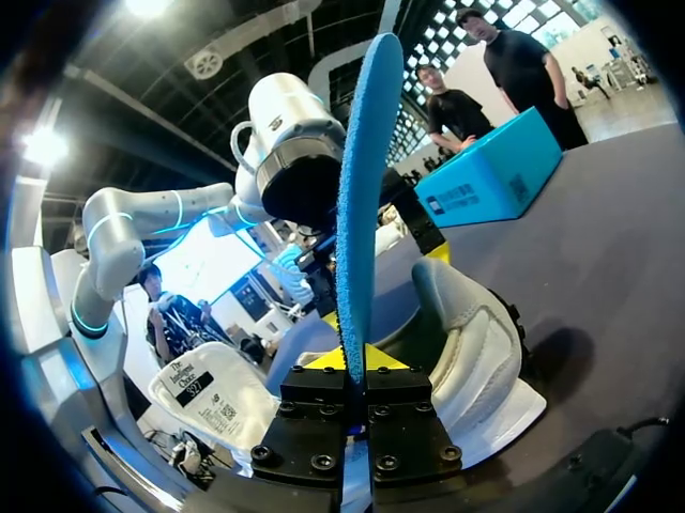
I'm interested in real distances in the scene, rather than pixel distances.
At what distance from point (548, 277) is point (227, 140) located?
616.4 centimetres

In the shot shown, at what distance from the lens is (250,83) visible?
3247 millimetres

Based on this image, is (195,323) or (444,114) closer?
(195,323)

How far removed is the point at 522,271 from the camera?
216 millimetres

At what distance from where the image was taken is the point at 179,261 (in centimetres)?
149.7

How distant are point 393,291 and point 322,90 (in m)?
6.12

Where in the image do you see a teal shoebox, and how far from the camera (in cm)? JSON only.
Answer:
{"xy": [492, 170], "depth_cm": 30.4}

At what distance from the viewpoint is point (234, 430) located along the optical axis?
0.10 metres

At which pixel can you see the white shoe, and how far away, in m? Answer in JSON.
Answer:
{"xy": [477, 353], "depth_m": 0.089}

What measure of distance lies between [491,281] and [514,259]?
0.05m

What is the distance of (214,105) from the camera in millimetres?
3142

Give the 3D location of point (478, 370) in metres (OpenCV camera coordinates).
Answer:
(0.057, 0.051, 0.086)

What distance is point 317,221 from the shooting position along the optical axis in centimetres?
20.4

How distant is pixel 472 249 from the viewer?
367 millimetres

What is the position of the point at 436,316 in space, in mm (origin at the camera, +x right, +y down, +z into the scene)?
(42, 29, 114)

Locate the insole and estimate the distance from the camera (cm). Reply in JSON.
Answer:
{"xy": [360, 181], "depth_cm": 7.1}

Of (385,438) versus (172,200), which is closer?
(385,438)

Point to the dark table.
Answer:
(610, 245)

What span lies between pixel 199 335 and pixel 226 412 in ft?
5.16

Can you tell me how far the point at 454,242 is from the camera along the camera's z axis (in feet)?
1.50
